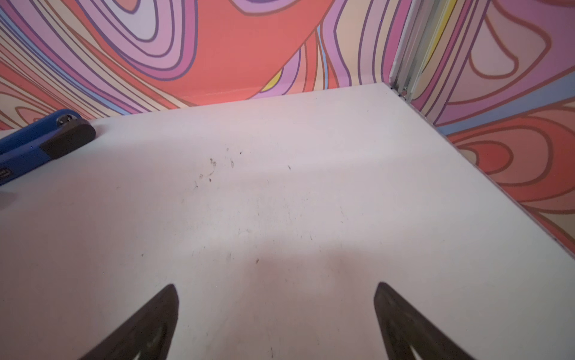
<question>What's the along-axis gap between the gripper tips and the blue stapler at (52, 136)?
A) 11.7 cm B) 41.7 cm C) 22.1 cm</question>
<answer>C</answer>
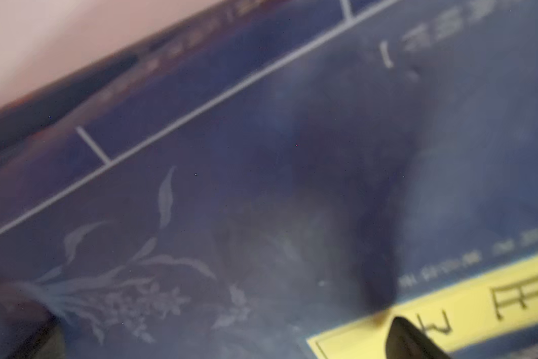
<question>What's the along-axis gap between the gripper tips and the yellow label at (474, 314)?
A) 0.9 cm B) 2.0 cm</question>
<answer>A</answer>
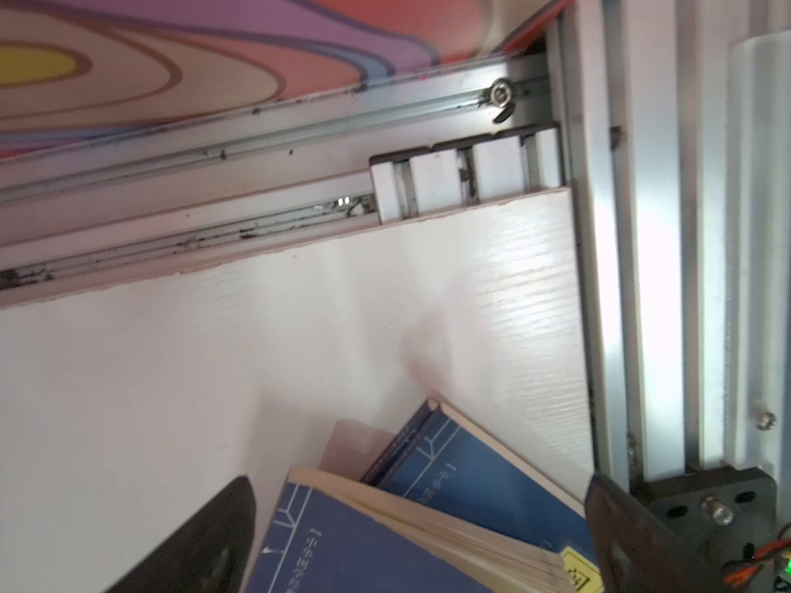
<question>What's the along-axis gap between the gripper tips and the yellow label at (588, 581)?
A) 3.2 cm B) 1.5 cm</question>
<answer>A</answer>
